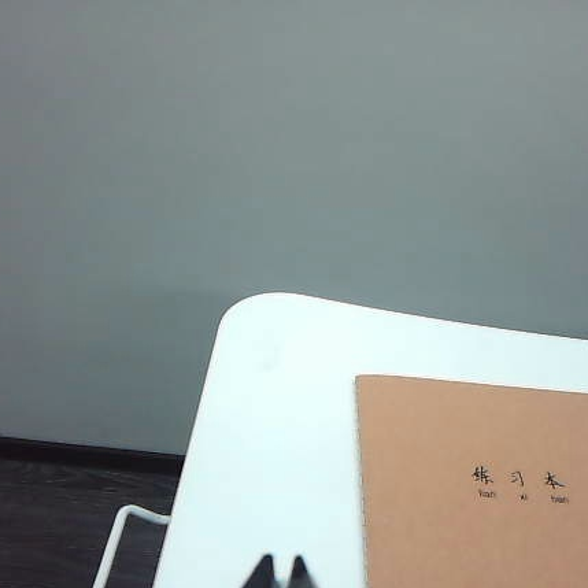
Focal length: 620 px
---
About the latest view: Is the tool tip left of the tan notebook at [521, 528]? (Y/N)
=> Y
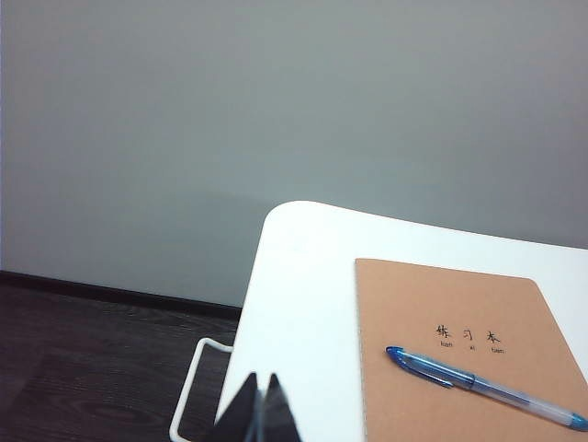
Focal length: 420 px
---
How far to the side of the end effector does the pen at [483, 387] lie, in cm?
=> right: 14.2
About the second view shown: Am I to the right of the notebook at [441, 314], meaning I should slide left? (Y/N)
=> N
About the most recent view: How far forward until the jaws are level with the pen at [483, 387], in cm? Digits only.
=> 14.9
